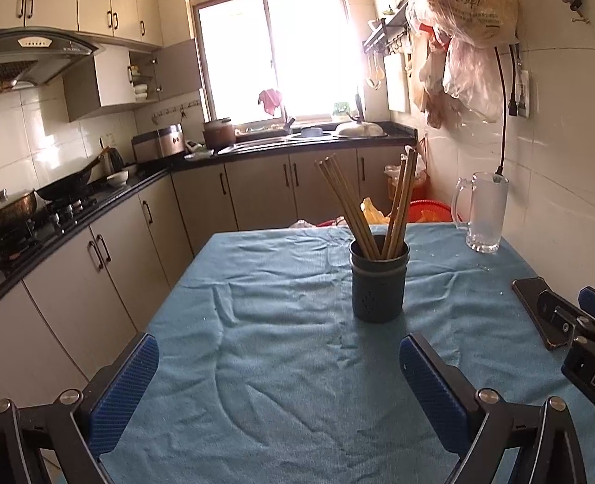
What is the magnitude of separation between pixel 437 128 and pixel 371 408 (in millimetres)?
1121

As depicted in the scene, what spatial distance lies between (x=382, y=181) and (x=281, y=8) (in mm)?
1518

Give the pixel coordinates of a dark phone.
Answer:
(534, 300)

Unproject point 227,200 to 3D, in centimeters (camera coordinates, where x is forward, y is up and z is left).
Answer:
(164.7, 24.7, 41.2)

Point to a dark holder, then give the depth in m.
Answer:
[379, 284], 0.351 m

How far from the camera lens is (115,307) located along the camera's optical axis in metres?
1.032

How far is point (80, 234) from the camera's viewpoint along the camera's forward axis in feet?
2.826

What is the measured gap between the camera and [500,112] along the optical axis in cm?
56.0

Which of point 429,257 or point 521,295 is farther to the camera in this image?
point 429,257

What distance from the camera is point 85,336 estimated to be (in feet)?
2.720

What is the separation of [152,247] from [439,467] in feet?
4.959

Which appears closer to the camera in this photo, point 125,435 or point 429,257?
point 125,435

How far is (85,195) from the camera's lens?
1.140 m

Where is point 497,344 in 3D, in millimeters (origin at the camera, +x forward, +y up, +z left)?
(303, -136, -279)

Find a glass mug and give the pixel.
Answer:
[484,212]

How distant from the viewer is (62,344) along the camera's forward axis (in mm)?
700

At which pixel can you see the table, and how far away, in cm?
[273,389], 30.1 cm

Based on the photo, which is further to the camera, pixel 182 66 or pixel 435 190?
pixel 182 66

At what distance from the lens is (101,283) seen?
0.964 metres

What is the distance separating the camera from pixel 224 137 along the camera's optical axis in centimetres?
182.0

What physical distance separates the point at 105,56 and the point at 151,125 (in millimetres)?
826
